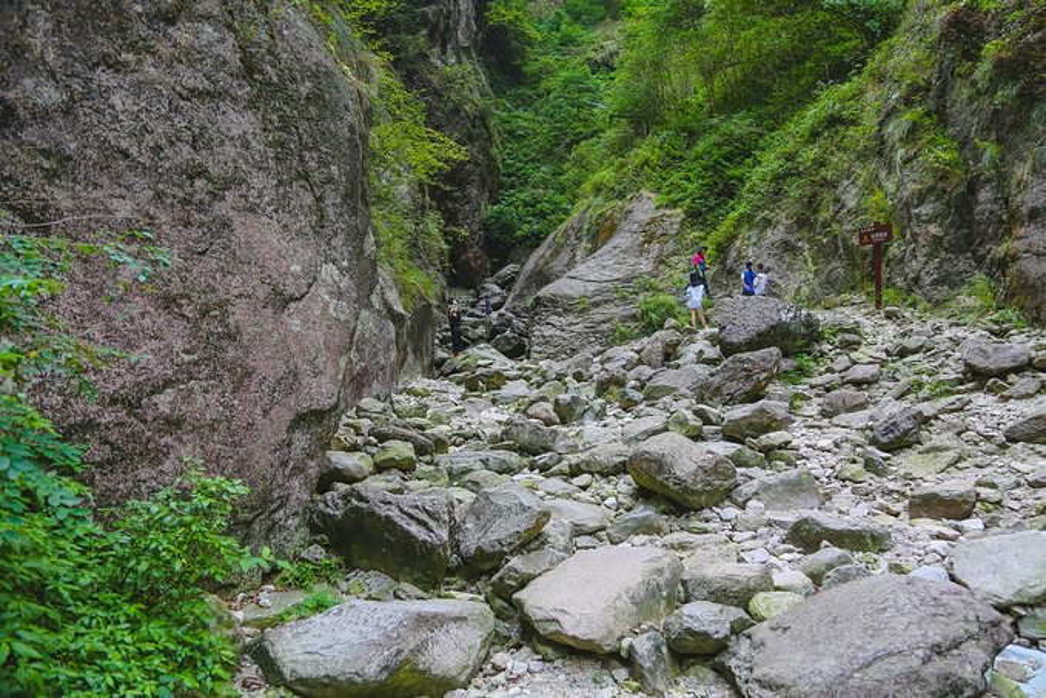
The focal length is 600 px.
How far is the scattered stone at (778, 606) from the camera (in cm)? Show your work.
Edge pixels: (752, 618), (801, 595)
True size: about 36.3 cm
Apparent size = sqrt((801 - 752)^2 + (618 - 595)^2) = 54 px
Distance from the camera = focal length * true size / apparent size = 600 * 36.3 / 54 = 403.3 cm
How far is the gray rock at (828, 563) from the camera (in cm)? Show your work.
Edge pixels: (806, 576), (845, 550)
True size: about 34.7 cm
Apparent size = sqrt((845 - 806)^2 + (576 - 550)^2) = 47 px
Distance from the camera = focal length * true size / apparent size = 600 * 34.7 / 47 = 443.0 cm
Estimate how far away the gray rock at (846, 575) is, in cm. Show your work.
Edge pixels: (820, 587), (870, 571)
True size: about 36.5 cm
Apparent size = sqrt((870 - 820)^2 + (587 - 571)^2) = 52 px
Distance from the camera = focal length * true size / apparent size = 600 * 36.5 / 52 = 421.2 cm
